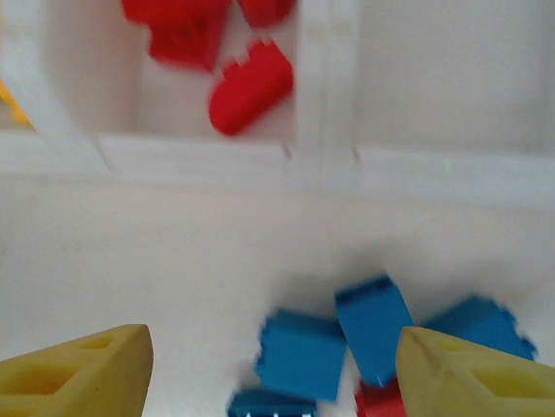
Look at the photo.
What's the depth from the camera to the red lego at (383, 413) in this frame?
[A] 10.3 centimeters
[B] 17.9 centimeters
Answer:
B
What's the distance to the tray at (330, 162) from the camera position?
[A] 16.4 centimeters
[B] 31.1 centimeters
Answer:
A
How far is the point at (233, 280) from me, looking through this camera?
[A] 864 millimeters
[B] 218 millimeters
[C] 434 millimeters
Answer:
B
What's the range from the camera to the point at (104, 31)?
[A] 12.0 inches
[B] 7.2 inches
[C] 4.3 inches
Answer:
B
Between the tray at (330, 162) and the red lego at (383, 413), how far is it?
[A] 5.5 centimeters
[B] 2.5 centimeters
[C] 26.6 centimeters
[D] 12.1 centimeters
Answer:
D
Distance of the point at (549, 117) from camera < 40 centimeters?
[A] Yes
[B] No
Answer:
A
